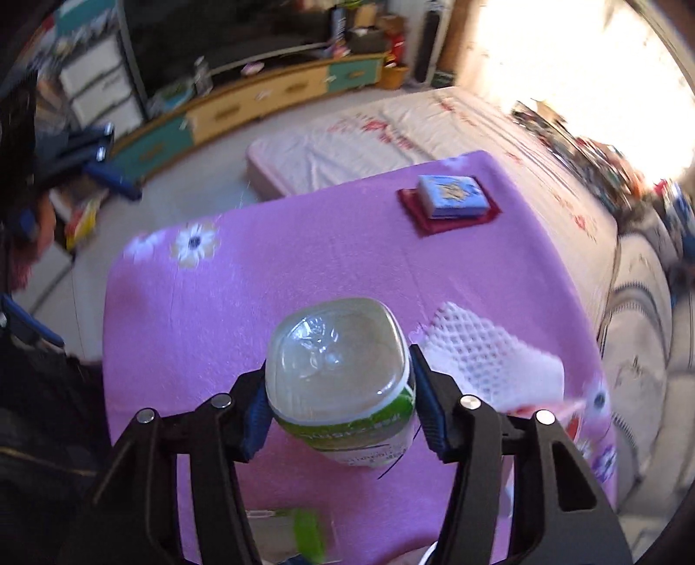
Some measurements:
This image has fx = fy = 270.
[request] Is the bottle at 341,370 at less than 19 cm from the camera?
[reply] Yes.
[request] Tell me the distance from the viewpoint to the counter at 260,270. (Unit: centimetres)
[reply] Close to 25.2 cm.
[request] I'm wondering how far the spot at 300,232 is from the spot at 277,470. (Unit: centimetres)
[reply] 22.9 cm
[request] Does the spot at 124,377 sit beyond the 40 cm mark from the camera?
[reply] No.
